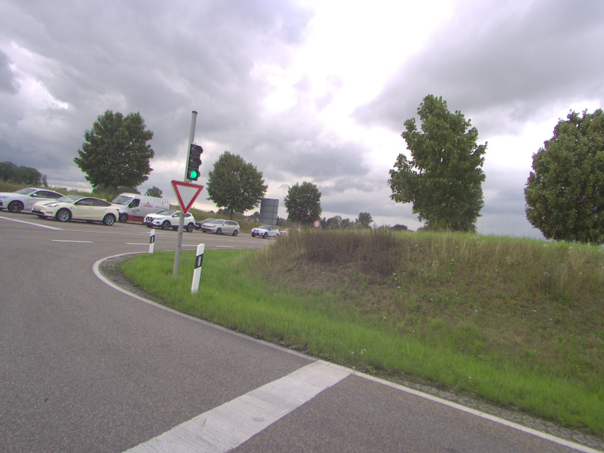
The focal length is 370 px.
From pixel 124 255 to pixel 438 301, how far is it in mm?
9987

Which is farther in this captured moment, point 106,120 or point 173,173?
point 106,120

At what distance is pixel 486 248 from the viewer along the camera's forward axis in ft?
27.1

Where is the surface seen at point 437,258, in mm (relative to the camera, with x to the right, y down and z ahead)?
(3159, 718, 8461)

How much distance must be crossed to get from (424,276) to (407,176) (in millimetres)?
7375

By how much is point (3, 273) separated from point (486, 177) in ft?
54.0

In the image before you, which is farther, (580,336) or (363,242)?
(363,242)

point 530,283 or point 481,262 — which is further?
point 481,262

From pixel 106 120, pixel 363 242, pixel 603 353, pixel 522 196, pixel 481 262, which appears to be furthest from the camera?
pixel 106 120

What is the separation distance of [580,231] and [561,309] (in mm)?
28639

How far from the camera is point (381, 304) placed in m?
7.73

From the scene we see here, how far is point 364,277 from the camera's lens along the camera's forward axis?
8867 mm

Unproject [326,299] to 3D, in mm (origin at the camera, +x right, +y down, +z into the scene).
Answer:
(548, 1550, 8084)

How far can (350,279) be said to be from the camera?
8892 mm

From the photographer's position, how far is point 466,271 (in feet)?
26.3

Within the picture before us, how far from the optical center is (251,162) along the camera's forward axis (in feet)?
189

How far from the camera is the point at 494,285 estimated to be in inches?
292

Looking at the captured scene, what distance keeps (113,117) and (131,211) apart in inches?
678

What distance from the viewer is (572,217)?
2846cm

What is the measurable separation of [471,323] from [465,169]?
9.03 m

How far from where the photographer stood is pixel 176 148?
349 inches

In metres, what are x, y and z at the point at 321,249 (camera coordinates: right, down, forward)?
(0.55, 0.62, 10.37)

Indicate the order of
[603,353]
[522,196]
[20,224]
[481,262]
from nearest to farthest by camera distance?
[603,353] < [481,262] < [20,224] < [522,196]
